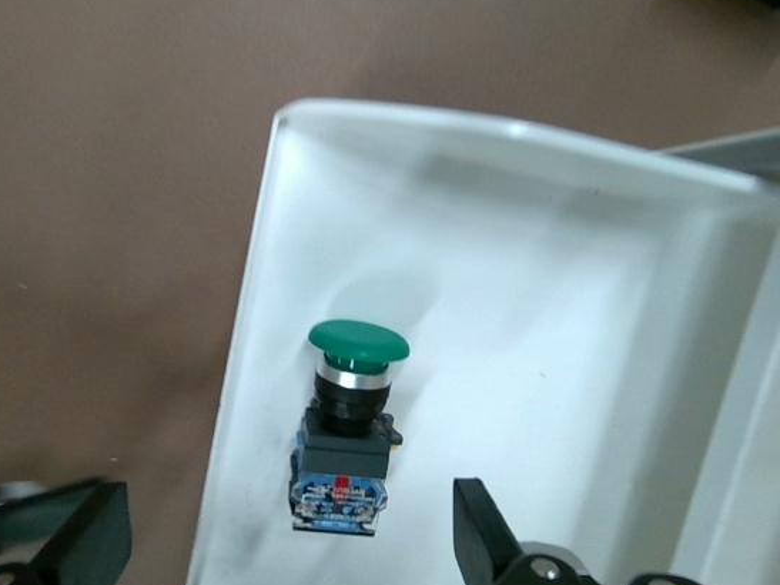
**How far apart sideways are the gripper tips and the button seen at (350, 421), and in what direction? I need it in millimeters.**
20 right

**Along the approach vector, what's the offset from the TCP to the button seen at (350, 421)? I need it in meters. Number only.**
0.051

